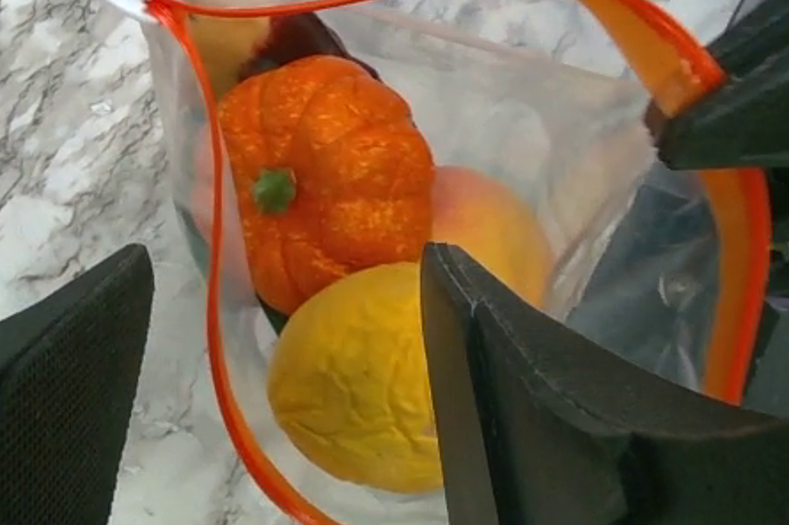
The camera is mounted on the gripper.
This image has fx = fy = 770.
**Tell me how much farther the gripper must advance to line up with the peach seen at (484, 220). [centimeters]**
6.3 centimeters

